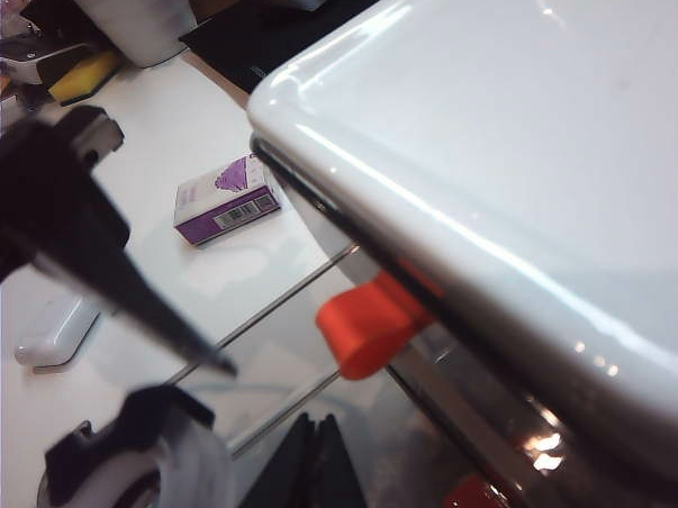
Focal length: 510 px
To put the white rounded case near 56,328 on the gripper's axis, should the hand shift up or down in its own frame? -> In the gripper's frame, the vertical direction toward the white rounded case near 56,328 is down.
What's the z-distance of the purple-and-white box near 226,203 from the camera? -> Estimated at 368 mm.
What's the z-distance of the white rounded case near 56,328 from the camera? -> Estimated at 347 mm.
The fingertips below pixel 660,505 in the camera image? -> No.
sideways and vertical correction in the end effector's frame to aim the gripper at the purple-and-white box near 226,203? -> Move 97 mm to the left and 90 mm down.
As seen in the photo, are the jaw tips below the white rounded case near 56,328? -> Yes.
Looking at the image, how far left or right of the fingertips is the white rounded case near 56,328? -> Maybe 204 mm to the left.
